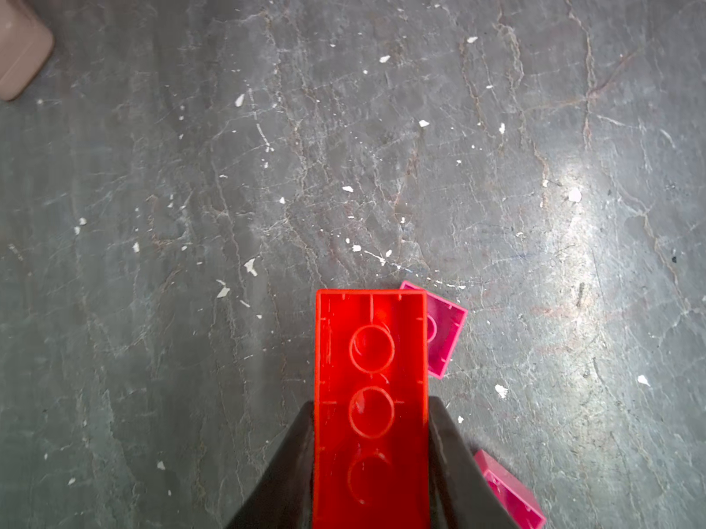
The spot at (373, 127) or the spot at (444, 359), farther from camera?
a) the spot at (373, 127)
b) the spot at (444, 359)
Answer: a)
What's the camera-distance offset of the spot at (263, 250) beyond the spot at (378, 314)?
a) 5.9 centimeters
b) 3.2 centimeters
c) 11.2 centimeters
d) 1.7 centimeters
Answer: c)
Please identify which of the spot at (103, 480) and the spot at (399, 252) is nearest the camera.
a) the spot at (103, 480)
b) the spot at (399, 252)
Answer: b)
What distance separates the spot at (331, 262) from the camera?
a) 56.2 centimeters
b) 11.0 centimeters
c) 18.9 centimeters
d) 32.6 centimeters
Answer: c)
